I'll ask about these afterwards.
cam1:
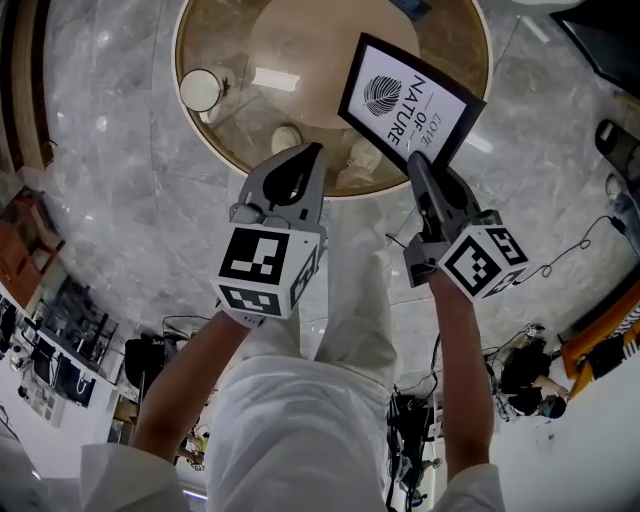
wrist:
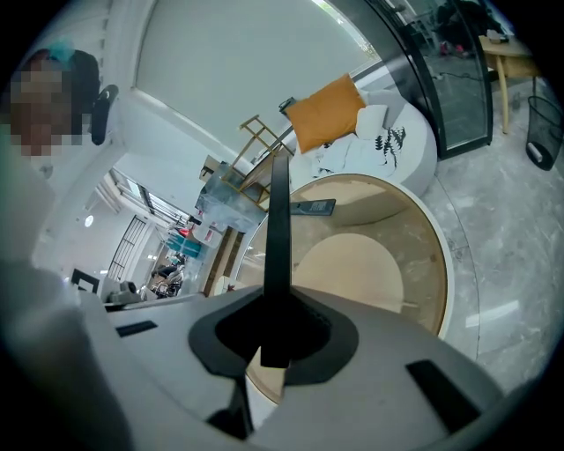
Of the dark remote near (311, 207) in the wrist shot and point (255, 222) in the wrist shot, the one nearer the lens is the dark remote near (311, 207) in the wrist shot.
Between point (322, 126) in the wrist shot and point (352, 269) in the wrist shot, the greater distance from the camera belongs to point (322, 126) in the wrist shot.
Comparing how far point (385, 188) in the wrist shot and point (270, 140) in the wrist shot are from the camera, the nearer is point (385, 188) in the wrist shot.
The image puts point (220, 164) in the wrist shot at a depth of 143.4 cm.
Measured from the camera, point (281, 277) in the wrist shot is 8.3 cm away.
